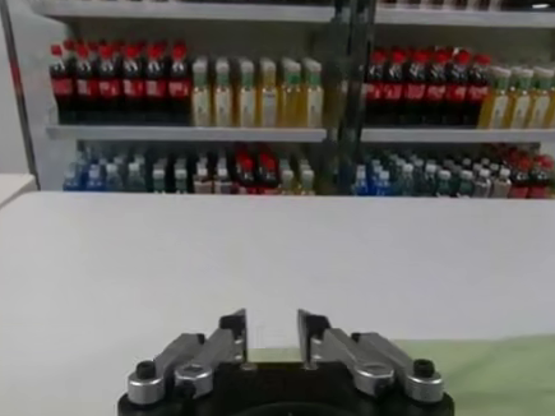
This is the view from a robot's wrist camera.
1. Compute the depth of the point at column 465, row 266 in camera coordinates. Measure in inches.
That's 17.8 in.
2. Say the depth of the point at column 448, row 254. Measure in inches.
It's roughly 18.7 in from the lens.
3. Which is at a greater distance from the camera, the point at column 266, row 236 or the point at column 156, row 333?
The point at column 266, row 236 is farther.
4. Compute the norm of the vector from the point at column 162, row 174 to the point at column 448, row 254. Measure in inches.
That's roughly 43.3 in.
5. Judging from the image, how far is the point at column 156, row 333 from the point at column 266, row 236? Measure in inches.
They're about 7.7 in apart.
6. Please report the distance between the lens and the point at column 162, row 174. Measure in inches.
55.0 in, roughly.
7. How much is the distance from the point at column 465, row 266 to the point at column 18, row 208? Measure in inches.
Approximately 21.0 in.
